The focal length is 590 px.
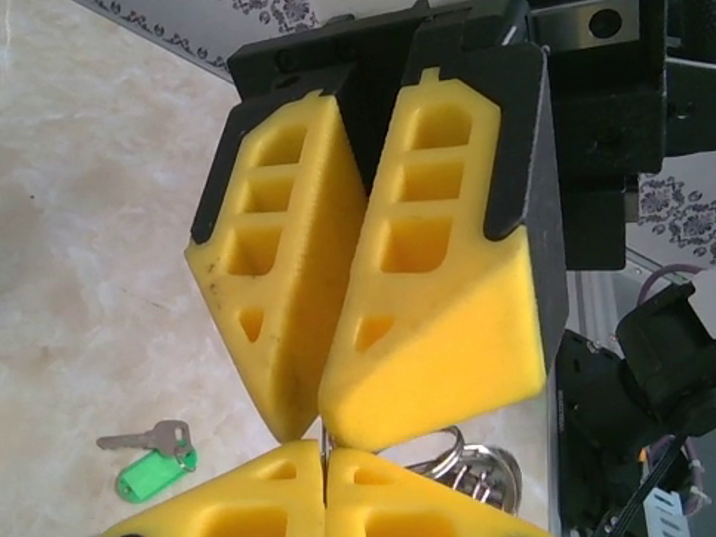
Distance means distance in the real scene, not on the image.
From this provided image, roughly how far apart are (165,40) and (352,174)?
0.670 meters

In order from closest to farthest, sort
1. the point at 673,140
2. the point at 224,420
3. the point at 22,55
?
the point at 673,140, the point at 224,420, the point at 22,55

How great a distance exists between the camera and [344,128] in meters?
0.118

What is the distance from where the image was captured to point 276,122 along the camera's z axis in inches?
4.61

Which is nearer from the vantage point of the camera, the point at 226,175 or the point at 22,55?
the point at 226,175

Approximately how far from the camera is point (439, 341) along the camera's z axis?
0.085 metres

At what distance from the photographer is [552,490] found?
449mm

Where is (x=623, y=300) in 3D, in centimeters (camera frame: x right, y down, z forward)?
(29.7, 3.6, 67.1)

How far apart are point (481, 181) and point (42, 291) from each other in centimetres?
36.4

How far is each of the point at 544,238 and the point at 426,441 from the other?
14.08 inches

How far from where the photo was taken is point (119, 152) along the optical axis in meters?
0.488

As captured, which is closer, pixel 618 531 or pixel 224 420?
pixel 224 420

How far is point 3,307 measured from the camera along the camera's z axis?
35.4 centimetres

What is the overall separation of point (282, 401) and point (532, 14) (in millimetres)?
94

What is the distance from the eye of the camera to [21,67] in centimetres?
50.4

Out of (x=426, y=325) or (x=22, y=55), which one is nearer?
(x=426, y=325)

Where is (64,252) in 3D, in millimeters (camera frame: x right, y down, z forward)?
(-207, -11, 399)

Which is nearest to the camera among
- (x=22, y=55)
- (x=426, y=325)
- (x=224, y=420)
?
(x=426, y=325)

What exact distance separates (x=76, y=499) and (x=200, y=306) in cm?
15.6

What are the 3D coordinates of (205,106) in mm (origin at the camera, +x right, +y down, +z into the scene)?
(-155, -165, 582)

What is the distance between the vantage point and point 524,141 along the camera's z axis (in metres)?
0.091

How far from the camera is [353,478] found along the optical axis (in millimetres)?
80
